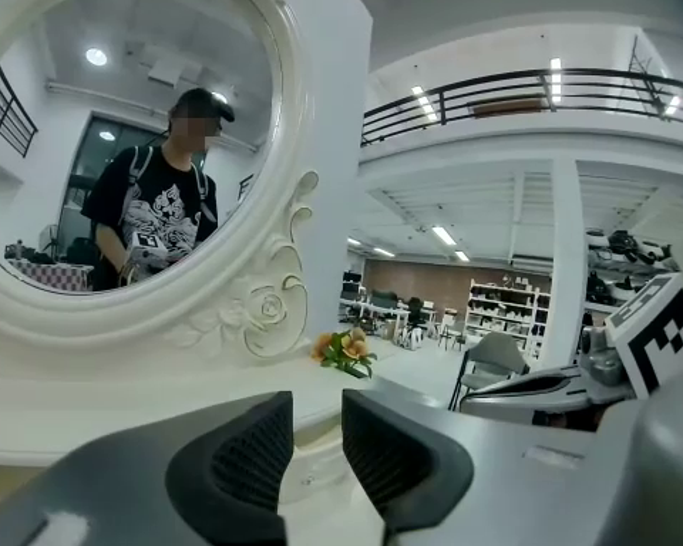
From the viewpoint of this photo, the spot at 427,250 is 490 cm away.
Between the spot at 485,351 and the spot at 436,332, the distance is 372 cm.
The photo places the spot at 485,351 at a depth of 153 cm.
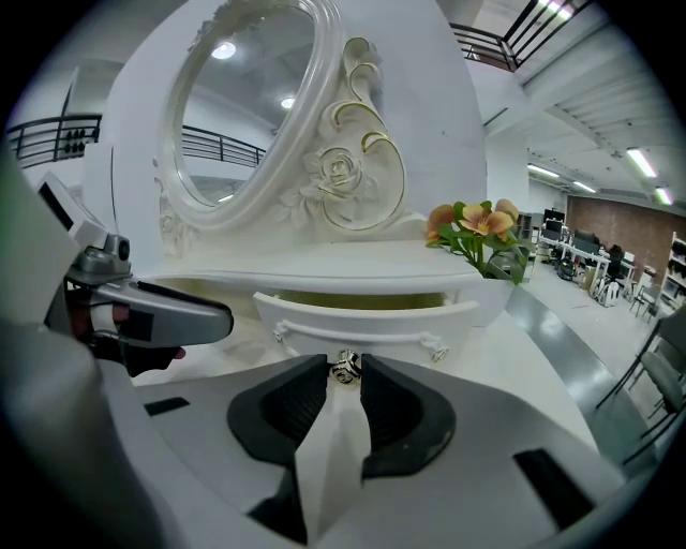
From the viewpoint of this photo, the spot at 364,165 is 18 cm away.
Between the spot at 241,205 and the spot at 399,236, the distance is 25 cm.
The photo places the spot at 413,347 at a depth of 10 cm.
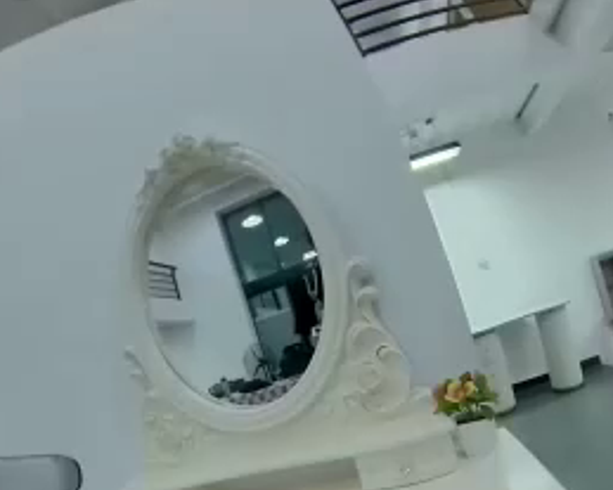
From the viewpoint of this photo, the spot at 505,273 is 325 cm away.
Between the spot at 268,273 and the spot at 505,273, the distance is 317 cm.
The photo places the spot at 320,455 at a depth of 53 cm.
